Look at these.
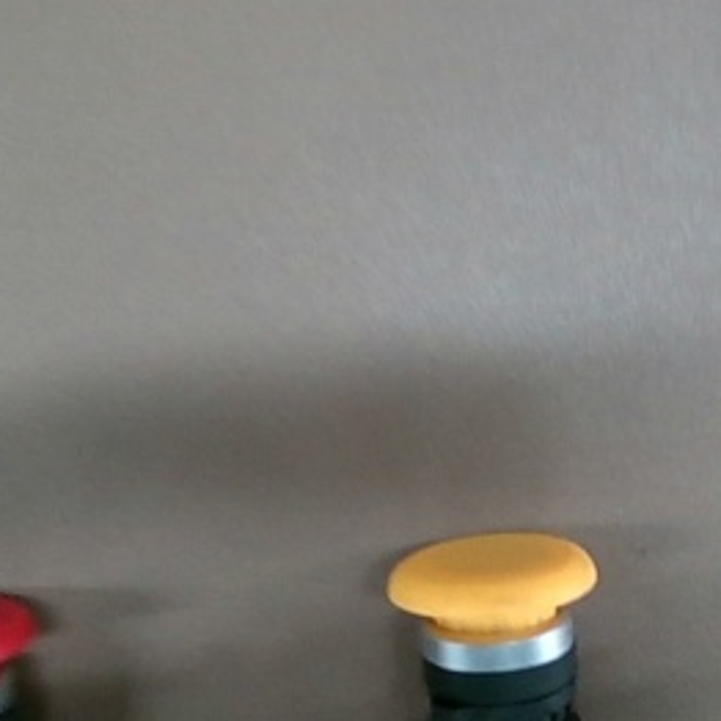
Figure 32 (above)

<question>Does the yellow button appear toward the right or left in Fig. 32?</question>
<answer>Right</answer>
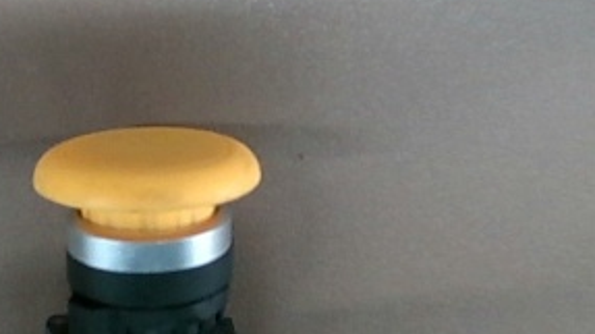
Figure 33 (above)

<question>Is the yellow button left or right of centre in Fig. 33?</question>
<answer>Left</answer>
